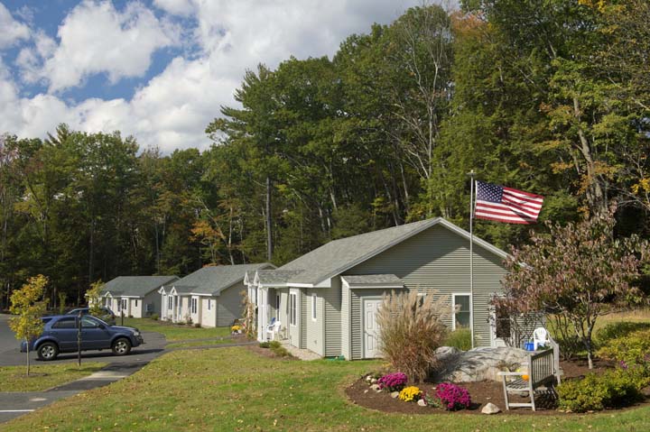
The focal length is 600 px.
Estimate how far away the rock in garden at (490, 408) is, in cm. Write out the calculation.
Endpoints: (480, 410), (501, 410)
Actual size ≈ 37.2 cm
Apparent size = 501 − 480 = 21 px
Distance from the camera = focal length × actual size ÷ apparent size = 600 × 37.2 ÷ 21 = 1062.9 cm
